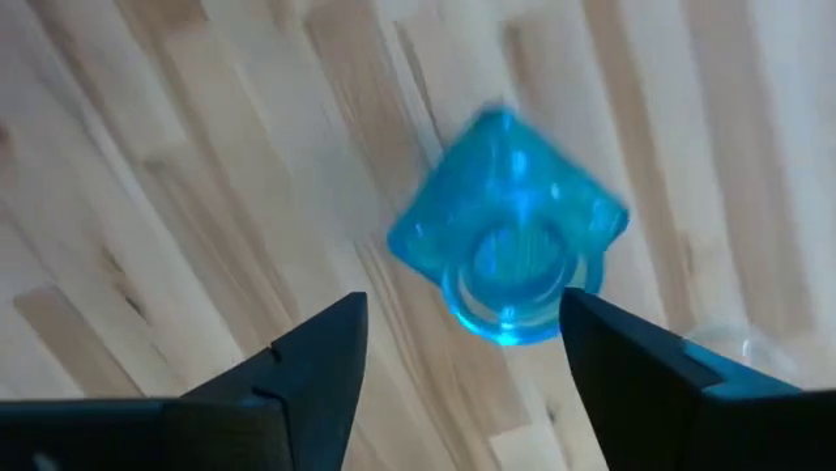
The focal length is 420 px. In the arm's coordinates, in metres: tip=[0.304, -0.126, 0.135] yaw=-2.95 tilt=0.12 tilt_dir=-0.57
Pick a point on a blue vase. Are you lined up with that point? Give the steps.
Blue vase: pixel (510, 226)
Where the gripper would land: (467, 268)
Error right in the picture ≈ 0.014 m
Error up in the picture ≈ 0.013 m
Picture right, in the arm's axes = (cos(yaw), sin(yaw)) = (cos(-2.95), sin(-2.95)) = (-0.982, -0.190)
Picture up, in the arm's axes = (-sin(yaw), cos(yaw)) = (0.190, -0.982)
Move = error right × picture right + error up × picture up = 0.014 × (-0.982, -0.190) + 0.013 × (0.190, -0.982) = (-0.011, -0.015) m
New position = tip + move = (0.304, -0.126) + (-0.011, -0.015) = (0.293, -0.141) m
Length of the move = √((-0.011)² + (-0.015)²) = 0.019 m
Lined up (within 0.02 m)? 0.019 < 0.02, so yes
